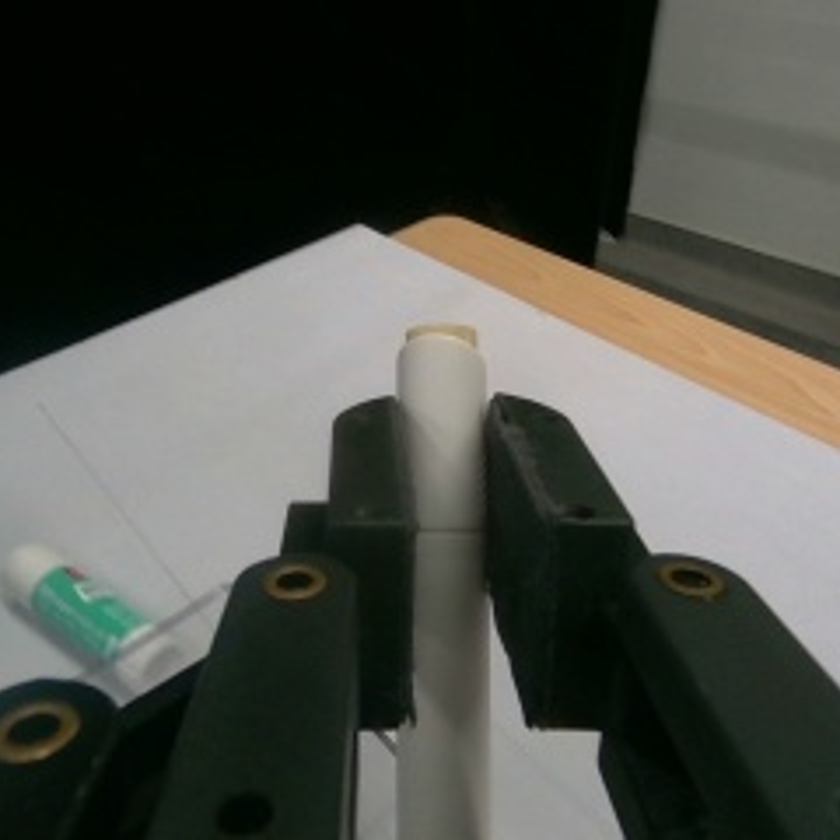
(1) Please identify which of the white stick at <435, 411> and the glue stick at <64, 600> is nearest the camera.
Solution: the white stick
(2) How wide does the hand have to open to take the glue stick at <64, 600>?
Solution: 2.8 cm
